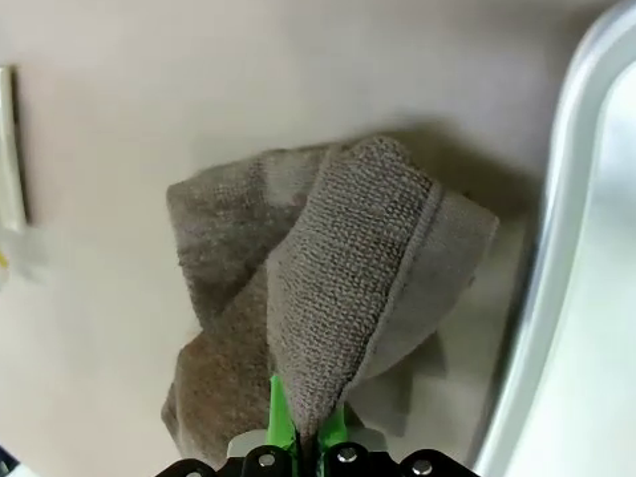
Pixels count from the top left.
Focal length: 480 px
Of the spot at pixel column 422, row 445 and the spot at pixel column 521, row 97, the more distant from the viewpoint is the spot at pixel column 422, row 445.
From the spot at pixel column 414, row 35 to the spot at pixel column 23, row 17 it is twenty-three centimetres.
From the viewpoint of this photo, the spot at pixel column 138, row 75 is twenty-one centimetres away.
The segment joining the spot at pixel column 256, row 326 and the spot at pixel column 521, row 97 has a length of twelve centimetres.
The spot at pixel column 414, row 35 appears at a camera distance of sixteen centimetres.
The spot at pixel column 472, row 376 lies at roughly eighteen centimetres from the camera.
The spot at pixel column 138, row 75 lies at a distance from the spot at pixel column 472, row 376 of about twenty centimetres.
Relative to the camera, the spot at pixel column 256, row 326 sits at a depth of seventeen centimetres.
